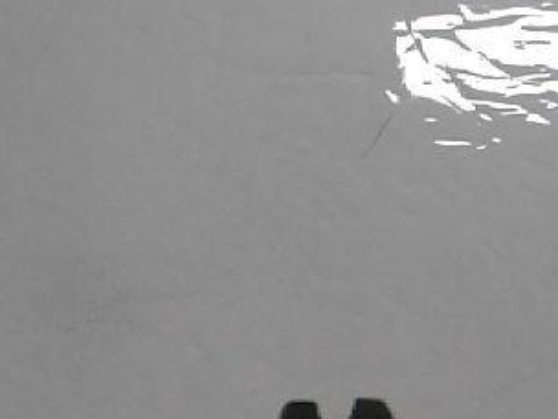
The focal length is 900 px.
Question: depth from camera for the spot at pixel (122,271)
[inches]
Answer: 10.9 in

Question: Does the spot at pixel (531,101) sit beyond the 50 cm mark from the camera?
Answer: no

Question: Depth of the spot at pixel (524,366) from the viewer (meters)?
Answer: 0.258 m

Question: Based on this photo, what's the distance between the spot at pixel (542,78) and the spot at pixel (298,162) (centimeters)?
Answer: 8.4 cm

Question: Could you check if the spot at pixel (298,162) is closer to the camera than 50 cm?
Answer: yes

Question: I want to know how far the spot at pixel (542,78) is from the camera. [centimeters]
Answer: 29.0 cm

